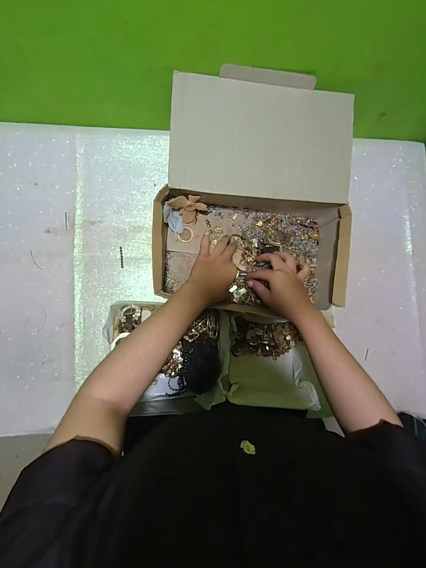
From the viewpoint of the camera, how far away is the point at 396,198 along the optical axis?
573 mm

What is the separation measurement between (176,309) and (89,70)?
0.399 metres

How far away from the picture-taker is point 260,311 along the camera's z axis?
0.429 m

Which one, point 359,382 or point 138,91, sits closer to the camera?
point 359,382

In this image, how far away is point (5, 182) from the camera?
1.650 ft

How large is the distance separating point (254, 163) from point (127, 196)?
262 mm

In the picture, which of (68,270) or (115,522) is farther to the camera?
(68,270)

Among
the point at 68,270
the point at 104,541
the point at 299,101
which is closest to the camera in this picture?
the point at 104,541

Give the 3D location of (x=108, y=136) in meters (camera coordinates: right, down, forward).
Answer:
(-0.216, -0.304, 0.526)

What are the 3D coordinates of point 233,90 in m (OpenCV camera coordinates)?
(0.035, -0.320, 0.425)

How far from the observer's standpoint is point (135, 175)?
52.9cm

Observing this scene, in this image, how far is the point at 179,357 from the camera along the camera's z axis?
0.459m

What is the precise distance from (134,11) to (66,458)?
529 millimetres

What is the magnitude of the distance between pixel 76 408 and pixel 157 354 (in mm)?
106

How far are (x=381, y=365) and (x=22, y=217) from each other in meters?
0.795

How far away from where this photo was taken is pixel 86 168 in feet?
1.700

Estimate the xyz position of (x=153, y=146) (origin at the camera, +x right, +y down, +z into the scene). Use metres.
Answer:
(-0.124, -0.285, 0.530)

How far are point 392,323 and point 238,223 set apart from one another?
39.9 centimetres

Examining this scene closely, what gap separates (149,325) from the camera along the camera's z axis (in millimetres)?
352

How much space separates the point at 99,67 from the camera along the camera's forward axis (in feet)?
1.302

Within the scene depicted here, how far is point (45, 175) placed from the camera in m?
0.510

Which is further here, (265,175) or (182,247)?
(182,247)

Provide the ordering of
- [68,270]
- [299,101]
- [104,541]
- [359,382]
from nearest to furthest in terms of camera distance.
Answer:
[104,541], [359,382], [299,101], [68,270]
